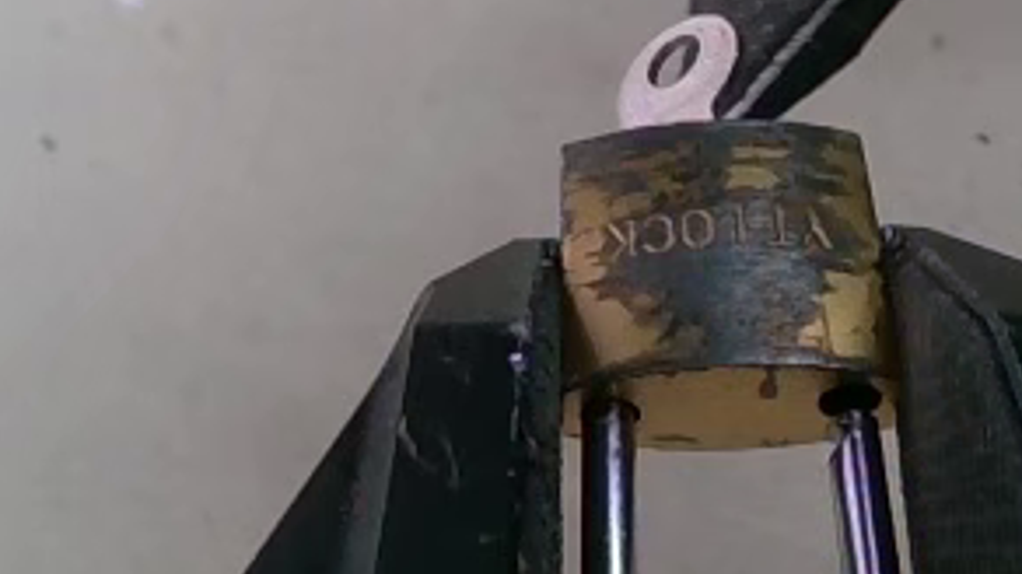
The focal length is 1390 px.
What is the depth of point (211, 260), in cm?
20.5
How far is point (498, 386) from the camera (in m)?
0.075
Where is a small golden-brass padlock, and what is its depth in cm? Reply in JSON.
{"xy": [719, 239], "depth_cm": 9.7}
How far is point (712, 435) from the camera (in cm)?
10.3
